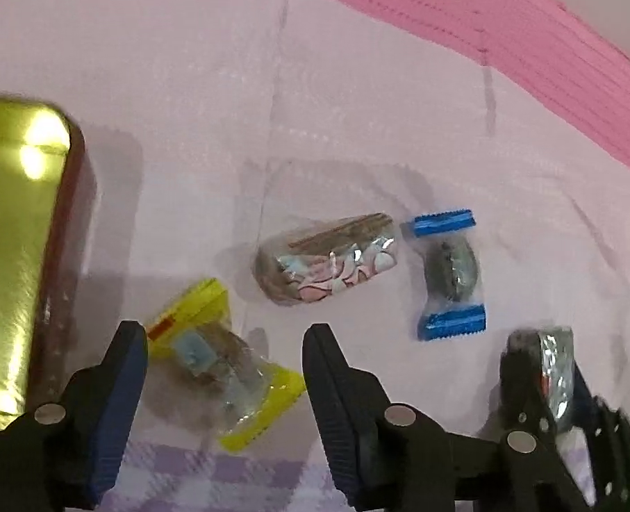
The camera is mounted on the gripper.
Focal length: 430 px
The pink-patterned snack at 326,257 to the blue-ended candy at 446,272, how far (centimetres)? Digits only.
8.0

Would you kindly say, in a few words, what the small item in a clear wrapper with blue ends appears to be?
A wrapped candy

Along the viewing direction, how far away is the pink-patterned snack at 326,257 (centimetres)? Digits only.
16.9

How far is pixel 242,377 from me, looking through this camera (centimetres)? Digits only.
16.4

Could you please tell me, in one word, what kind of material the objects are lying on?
Fabric

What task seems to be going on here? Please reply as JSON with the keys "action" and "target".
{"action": "picking up", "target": "wrapped item with yellow ends"}

